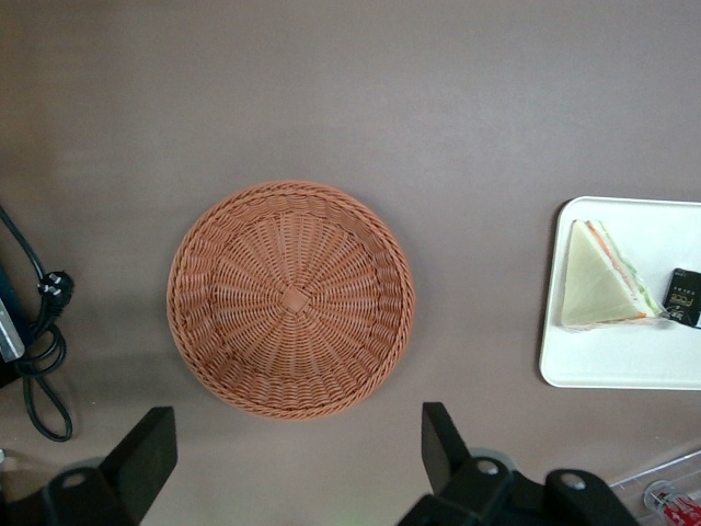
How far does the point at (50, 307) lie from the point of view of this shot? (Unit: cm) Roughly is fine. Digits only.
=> 52
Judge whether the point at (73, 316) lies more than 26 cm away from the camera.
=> Yes
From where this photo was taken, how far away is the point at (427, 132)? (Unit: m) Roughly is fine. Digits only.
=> 0.54
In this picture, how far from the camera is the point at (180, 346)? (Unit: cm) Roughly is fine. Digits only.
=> 50
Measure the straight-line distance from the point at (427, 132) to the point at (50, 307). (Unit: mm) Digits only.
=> 519
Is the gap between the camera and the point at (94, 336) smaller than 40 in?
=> Yes
